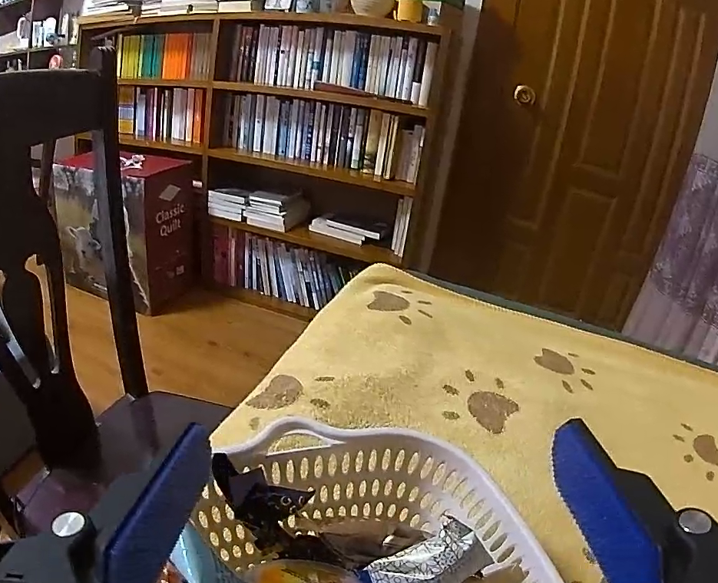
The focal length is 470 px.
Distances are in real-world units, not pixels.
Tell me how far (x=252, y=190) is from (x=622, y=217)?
1.370 m

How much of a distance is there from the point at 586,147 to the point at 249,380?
1.361 meters

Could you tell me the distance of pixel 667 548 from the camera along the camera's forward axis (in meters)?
0.060

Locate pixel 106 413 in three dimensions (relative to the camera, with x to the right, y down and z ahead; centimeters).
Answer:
(-40.4, 19.2, 66.0)

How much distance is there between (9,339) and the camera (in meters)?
0.485

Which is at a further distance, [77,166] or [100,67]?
[77,166]

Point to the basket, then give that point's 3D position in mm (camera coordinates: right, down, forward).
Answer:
(495, 507), at (62, 98, 193)

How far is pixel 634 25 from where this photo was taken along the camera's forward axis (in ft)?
3.904

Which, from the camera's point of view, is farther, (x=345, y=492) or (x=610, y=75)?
(x=610, y=75)

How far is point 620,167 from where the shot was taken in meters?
1.405

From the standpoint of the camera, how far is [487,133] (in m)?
1.523

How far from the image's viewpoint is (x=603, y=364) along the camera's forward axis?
42.2 centimetres

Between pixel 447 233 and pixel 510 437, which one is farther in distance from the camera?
pixel 447 233

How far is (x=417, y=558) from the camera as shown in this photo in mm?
153

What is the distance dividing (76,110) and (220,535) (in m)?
0.553

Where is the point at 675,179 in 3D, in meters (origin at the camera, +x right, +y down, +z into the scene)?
(1.093, -0.395, 1.345)

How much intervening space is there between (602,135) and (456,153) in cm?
52.1

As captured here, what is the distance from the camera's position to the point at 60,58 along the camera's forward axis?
172.2 centimetres
